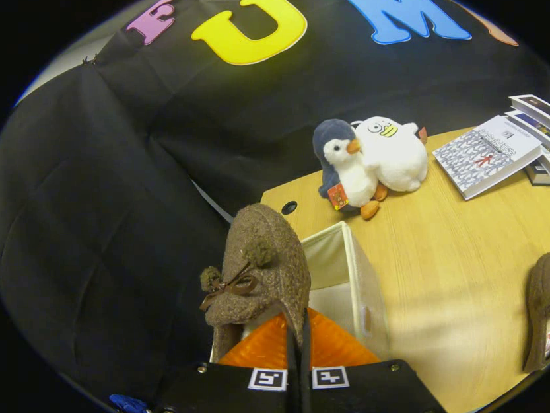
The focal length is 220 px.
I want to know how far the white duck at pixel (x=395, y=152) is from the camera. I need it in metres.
0.377 m
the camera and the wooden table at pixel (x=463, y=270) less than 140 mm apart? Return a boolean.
false
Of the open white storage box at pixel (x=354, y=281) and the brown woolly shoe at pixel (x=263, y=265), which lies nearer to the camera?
the brown woolly shoe
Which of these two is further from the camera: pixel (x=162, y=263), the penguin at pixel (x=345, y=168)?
pixel (x=162, y=263)
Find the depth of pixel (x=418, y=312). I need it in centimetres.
24.9 cm
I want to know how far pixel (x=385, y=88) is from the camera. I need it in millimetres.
452 mm
